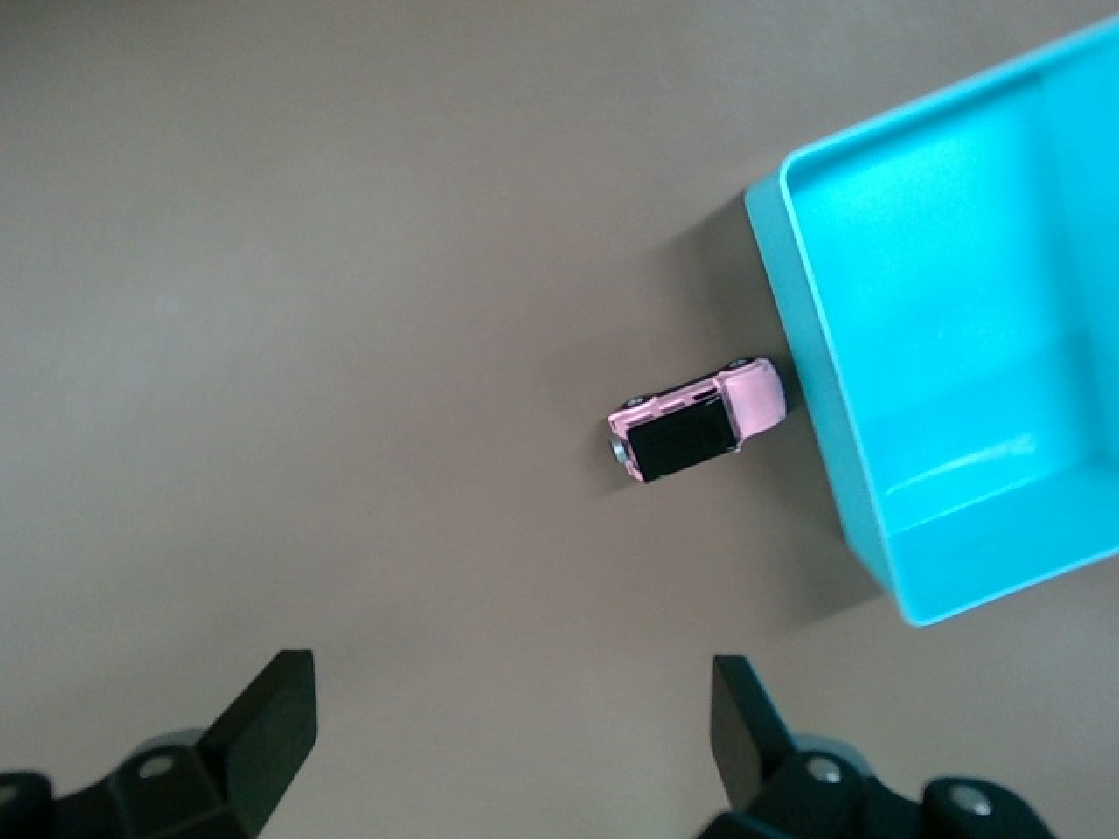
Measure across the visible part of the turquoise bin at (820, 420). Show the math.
Physical span ≈ 34.1 cm
Opposite edges: (927, 97), (1071, 570)
Apparent span = √((1071 − 927)² + (570 − 97)²) = 494 px
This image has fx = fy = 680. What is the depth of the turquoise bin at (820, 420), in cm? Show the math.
Depth = focal length × physical span / apparent span = 680 × 34.1 / 494 = 46.9 cm
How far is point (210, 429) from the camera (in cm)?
49.7
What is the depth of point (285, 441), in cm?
50.3
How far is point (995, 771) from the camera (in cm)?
61.5
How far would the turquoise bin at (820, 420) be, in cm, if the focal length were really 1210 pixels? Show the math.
Depth = focal length × physical span / apparent span = 1210 × 34.1 / 494 = 83.5 cm
